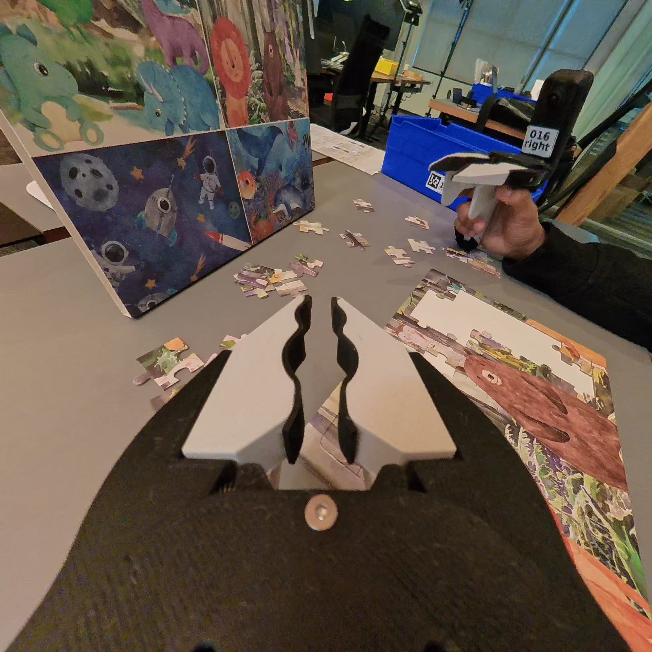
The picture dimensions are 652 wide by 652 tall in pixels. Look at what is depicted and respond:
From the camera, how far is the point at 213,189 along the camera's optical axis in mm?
252

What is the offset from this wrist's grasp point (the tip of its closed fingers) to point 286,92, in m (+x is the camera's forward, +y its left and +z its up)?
(0.151, 0.044, 0.245)

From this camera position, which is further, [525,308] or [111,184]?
[525,308]

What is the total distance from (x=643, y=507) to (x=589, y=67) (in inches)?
271.71

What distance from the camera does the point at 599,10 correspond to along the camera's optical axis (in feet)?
13.20

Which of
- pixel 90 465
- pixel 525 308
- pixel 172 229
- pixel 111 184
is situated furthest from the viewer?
pixel 525 308

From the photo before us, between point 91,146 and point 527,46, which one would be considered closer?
point 91,146

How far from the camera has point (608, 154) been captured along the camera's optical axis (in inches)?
77.51

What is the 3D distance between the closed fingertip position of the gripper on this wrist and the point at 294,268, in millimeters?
167

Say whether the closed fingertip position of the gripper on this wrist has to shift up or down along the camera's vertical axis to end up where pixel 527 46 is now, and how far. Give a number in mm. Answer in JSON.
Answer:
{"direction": "up", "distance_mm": 4558}

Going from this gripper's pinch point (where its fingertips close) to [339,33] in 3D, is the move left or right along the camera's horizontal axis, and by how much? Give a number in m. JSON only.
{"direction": "right", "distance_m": 0.138}

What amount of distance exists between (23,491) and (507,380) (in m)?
0.34

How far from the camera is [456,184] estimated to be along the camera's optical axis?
0.35 m

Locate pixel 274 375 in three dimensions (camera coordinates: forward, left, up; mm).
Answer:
(85, 16, -15)

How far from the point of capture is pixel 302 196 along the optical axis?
1.245 feet

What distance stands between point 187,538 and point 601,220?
5.36m

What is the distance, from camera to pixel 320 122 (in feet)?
6.61

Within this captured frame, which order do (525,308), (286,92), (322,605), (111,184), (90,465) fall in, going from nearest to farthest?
(322,605) < (90,465) < (111,184) < (286,92) < (525,308)

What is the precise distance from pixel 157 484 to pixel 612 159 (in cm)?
315.4

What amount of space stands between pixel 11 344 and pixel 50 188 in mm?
110

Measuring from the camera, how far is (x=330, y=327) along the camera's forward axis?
25.7 cm

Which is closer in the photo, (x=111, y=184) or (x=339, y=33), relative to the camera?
(x=111, y=184)

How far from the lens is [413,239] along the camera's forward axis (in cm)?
42.0

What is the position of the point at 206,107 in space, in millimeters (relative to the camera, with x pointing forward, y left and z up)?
(227, 99, 181)

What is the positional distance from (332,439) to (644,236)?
5462 mm

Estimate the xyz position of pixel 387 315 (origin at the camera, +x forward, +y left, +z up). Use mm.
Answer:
(284, -64, 10)

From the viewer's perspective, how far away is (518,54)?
4.55 m
